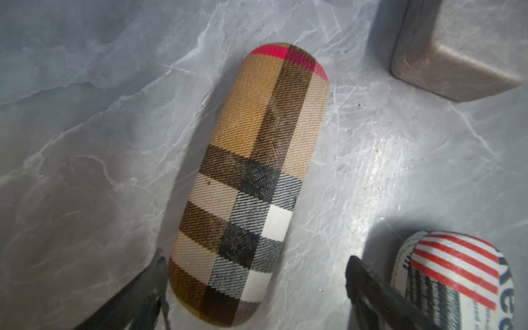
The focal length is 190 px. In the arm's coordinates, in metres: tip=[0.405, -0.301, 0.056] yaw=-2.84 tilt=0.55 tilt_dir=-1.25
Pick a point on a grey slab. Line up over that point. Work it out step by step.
Grey slab: at (114, 91)
Going straight down, the gripper lands at: (259, 265)
Offset right in the picture ≈ -0.109 m
Offset up in the picture ≈ 0.104 m
Picture right, in the arm's axes = (cos(yaw), sin(yaw)) = (cos(-2.84), sin(-2.84)) = (-0.955, -0.297)
Picture up, in the arm's axes = (-sin(yaw), cos(yaw)) = (0.297, -0.955)
Move = offset right · picture right + offset up · picture up = -0.109 · (-0.955, -0.297) + 0.104 · (0.297, -0.955) = (0.135, -0.067) m
New position = tip + move = (0.405, -0.301) + (0.135, -0.067) = (0.540, -0.368) m
Length of the move = √(0.135² + (-0.067)²) = 0.151 m
Already lined up (within 0.02 m)? 0.151 ≥ 0.02, so no
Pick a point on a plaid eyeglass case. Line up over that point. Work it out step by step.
Plaid eyeglass case: at (239, 209)
Going straight down, the gripper lands at: (259, 265)
Offset right in the picture ≈ -0.010 m
Offset up in the picture ≈ 0.027 m
Picture right, in the arm's axes = (cos(yaw), sin(yaw)) = (cos(-2.84), sin(-2.84)) = (-0.955, -0.297)
Picture up, in the arm's axes = (-sin(yaw), cos(yaw)) = (0.297, -0.955)
Move = offset right · picture right + offset up · picture up = -0.010 · (-0.955, -0.297) + 0.027 · (0.297, -0.955) = (0.018, -0.023) m
New position = tip + move = (0.405, -0.301) + (0.018, -0.023) = (0.423, -0.324) m
Length of the move = √(0.018² + (-0.023)²) = 0.029 m
Already lined up (within 0.02 m)? 0.029 ≥ 0.02, so no
